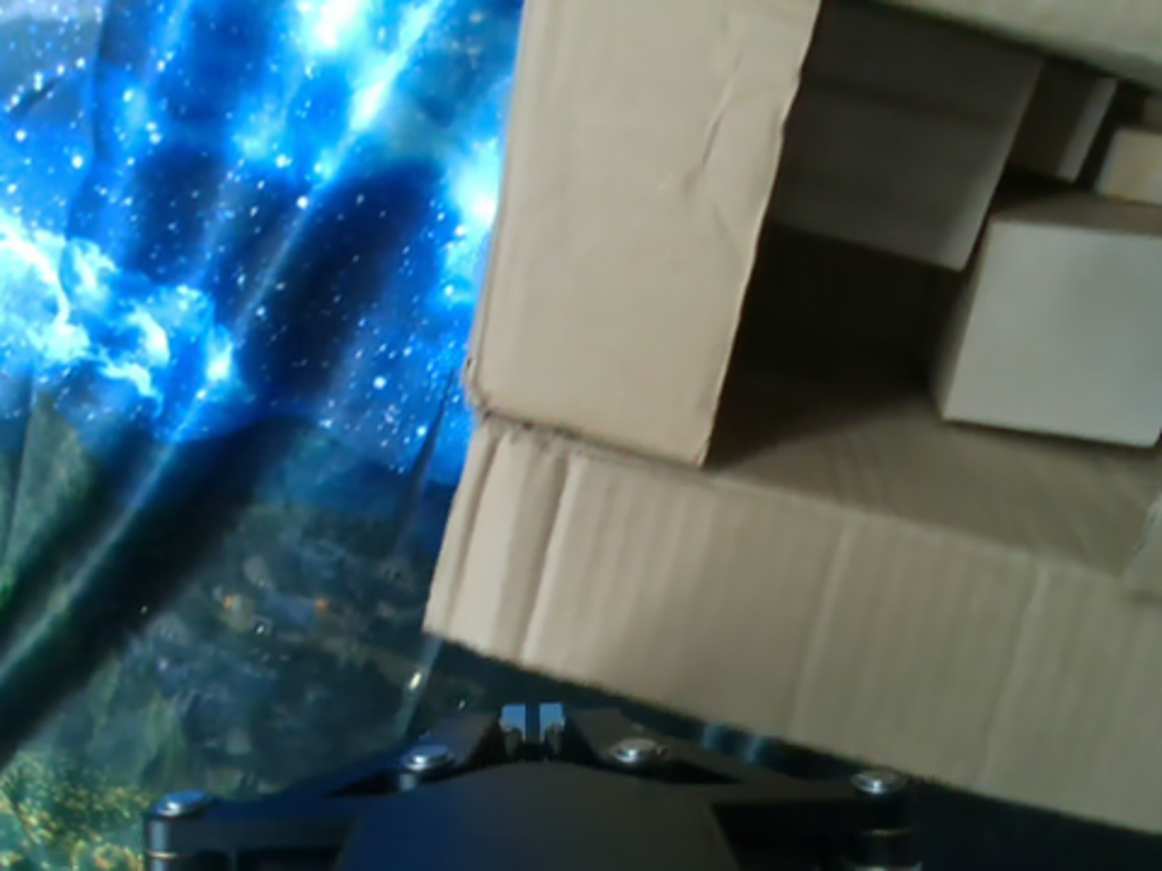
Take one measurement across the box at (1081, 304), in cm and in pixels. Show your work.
True size ≈ 6.6 cm
Edges: (1037, 430), (1117, 205)
Size in pixels = √((1117 - 1037)² + (430 - 205)²) = 239 px
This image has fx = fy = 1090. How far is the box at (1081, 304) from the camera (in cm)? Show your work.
Depth = focal length × true size / size in pixels = 1090 × 6.6 / 239 = 30.1 cm
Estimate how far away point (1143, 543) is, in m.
0.238
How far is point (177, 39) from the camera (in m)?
0.368
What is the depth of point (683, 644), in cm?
25.4
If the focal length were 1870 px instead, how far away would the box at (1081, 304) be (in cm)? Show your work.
Depth = focal length × true size / size in pixels = 1870 × 6.6 / 239 = 51.6 cm
